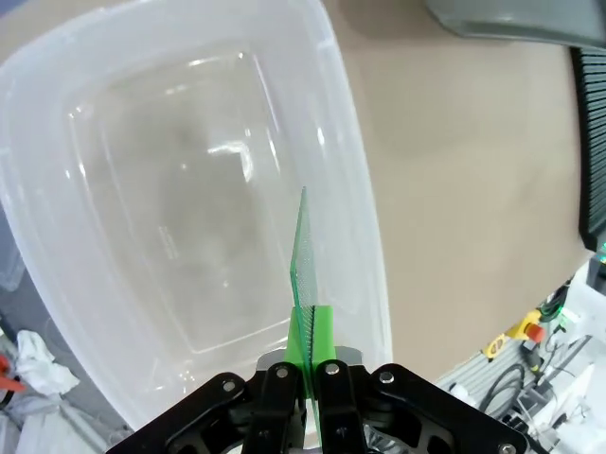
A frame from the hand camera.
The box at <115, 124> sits 9.4 inches from the camera.
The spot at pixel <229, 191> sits 11.2 inches from the camera.
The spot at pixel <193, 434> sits 3.3 inches from the camera.
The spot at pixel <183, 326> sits 12.0 inches from the camera.
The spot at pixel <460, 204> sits 14.7 inches from the camera.
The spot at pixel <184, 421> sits 3.3 inches from the camera.
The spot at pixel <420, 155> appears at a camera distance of 13.2 inches.
